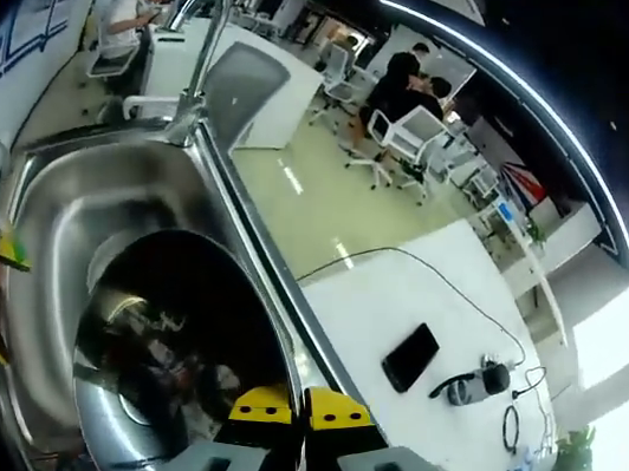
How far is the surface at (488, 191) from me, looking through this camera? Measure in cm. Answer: 390.2 centimeters
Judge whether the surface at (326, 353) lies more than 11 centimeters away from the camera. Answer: yes
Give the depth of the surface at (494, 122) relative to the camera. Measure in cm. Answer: 352.3 centimeters
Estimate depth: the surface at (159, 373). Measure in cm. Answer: 13.3 centimeters
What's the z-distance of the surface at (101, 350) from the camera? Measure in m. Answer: 0.130 meters
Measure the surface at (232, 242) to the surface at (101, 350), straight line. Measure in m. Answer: 0.228 meters
